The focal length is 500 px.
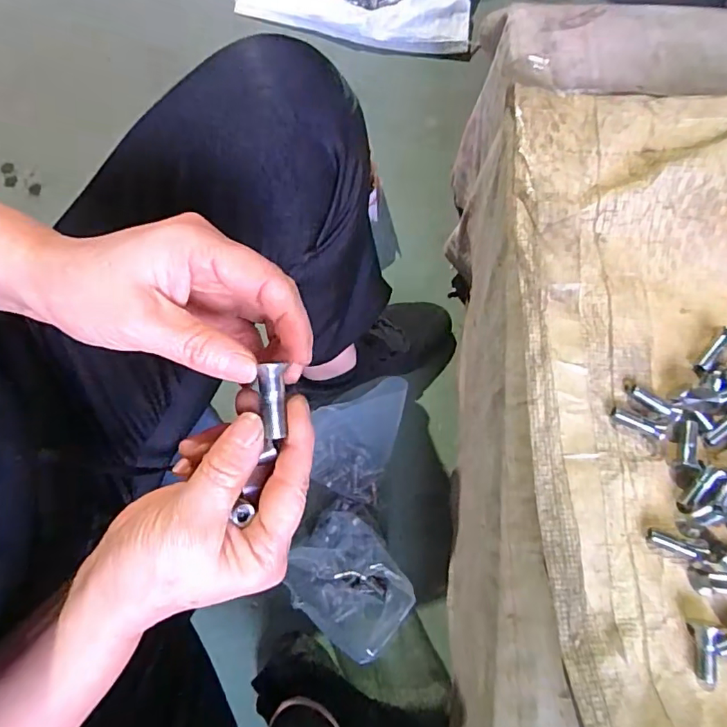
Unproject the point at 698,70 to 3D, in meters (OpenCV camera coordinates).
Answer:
(0.302, -0.264, 0.452)

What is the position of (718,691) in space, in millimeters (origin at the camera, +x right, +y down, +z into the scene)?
(232, 215, 328)

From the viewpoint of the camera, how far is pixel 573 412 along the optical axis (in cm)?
36.1

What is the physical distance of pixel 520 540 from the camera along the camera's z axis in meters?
0.366

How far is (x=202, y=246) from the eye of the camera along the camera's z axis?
211 mm

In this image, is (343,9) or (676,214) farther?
(343,9)

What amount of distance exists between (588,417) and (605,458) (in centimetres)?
3.0

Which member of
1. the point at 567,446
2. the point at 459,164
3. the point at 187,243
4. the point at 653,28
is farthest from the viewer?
the point at 459,164

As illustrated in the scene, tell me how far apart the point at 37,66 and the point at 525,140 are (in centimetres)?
91.4

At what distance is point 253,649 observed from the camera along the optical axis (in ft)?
1.962

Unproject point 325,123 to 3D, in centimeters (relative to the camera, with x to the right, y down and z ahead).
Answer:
(-2.3, -14.8, 31.0)

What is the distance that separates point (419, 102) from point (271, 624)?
31.22 inches

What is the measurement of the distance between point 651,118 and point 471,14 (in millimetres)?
593

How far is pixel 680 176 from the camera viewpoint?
1.255ft

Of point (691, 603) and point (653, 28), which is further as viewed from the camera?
point (653, 28)

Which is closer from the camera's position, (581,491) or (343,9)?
(581,491)

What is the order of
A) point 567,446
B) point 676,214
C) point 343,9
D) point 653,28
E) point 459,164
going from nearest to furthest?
point 567,446 < point 676,214 < point 653,28 < point 459,164 < point 343,9

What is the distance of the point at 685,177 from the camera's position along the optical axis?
15.07 inches

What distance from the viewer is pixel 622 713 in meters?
0.302

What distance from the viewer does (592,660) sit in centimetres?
31.1

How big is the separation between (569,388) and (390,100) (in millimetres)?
624

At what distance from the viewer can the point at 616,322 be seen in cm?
37.4

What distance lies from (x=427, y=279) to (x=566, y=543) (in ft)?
1.683
